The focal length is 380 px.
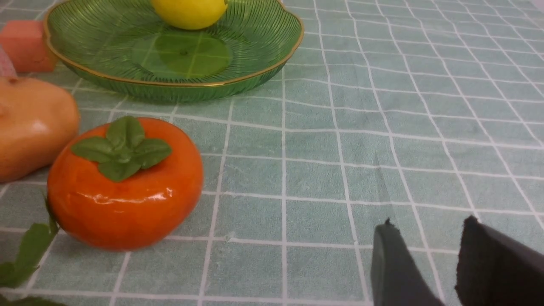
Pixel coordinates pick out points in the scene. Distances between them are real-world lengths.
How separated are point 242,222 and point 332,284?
7.3 centimetres

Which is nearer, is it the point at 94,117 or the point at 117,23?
the point at 94,117

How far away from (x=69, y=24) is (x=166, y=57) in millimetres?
96

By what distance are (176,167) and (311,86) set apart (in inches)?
8.52

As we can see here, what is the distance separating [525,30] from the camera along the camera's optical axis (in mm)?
561

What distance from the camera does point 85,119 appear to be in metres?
0.33

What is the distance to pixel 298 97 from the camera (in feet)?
1.26

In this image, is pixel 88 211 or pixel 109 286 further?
pixel 109 286

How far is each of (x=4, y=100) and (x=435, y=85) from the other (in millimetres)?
391

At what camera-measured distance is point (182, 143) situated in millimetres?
242

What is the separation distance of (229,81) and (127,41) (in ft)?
0.56

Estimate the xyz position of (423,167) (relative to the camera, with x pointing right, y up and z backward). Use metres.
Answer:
(0.120, -0.006, -0.324)

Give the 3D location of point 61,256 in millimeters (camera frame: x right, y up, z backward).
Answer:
(-132, -58, -234)

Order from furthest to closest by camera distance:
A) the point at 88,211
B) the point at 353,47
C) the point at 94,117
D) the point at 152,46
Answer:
the point at 353,47 → the point at 152,46 → the point at 94,117 → the point at 88,211

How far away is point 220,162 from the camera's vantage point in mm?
306

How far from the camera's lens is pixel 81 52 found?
38.1 centimetres

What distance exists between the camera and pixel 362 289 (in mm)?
237

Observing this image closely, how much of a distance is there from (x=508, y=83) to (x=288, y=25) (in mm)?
258

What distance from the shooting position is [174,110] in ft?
1.14

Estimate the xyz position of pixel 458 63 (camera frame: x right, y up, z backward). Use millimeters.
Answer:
(215, 116, -467)

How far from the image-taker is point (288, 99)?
1.246 feet

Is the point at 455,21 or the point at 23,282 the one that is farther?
the point at 455,21

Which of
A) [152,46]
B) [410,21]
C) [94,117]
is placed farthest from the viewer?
[410,21]
